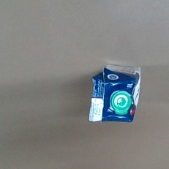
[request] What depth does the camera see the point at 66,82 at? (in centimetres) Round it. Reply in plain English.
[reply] The distance from the camera to the point at 66,82 is 65 cm.
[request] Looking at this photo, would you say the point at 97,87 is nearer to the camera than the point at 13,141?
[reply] Yes.
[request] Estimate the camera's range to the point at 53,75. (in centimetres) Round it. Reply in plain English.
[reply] From where the picture was taken, the point at 53,75 is about 65 cm away.
